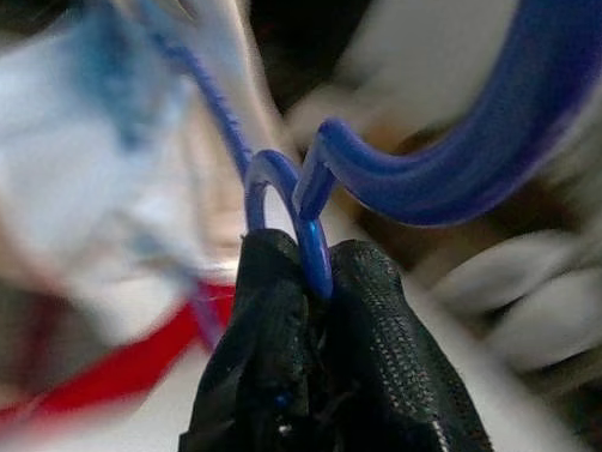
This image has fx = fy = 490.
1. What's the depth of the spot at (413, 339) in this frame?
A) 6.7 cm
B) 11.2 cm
A)
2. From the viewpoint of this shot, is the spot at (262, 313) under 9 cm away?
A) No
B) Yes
B)
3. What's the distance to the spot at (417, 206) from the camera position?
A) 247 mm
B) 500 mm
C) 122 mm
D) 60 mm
D)
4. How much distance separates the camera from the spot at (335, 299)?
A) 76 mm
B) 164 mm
A)
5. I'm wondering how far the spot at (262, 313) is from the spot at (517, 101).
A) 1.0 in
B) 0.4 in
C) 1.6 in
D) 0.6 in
C)
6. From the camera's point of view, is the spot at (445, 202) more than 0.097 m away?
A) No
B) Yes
A)
